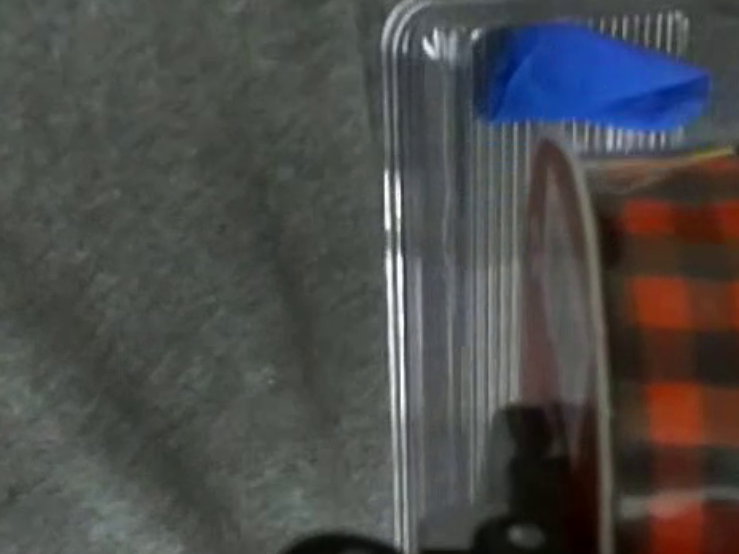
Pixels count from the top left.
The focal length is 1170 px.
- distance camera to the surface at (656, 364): 12.7 cm
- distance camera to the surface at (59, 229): 24.3 cm
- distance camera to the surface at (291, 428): 27.7 cm
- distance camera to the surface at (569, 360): 14.0 cm
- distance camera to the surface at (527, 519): 12.7 cm
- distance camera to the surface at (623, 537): 12.3 cm
